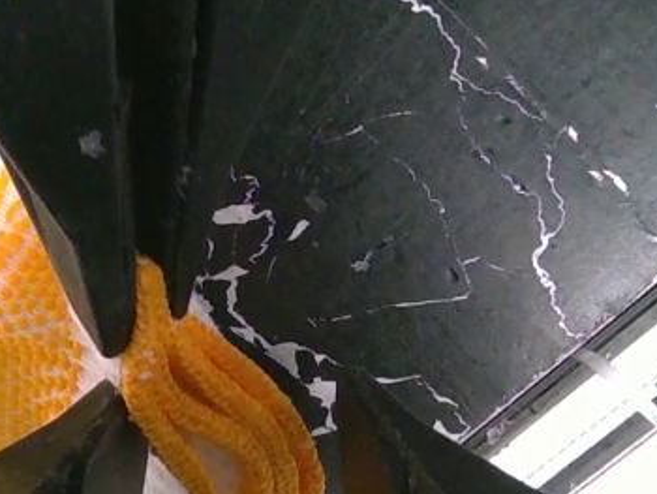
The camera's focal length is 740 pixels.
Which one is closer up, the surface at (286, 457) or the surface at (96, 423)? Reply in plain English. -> That's the surface at (96, 423).
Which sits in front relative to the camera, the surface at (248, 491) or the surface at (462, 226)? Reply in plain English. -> It looks like the surface at (248, 491) is nearer.
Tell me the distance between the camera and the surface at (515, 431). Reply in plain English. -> Approximately 7.0 inches.
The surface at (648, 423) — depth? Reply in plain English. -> I'd say 6.9 inches.
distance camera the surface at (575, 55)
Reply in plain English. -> About 6.8 inches.
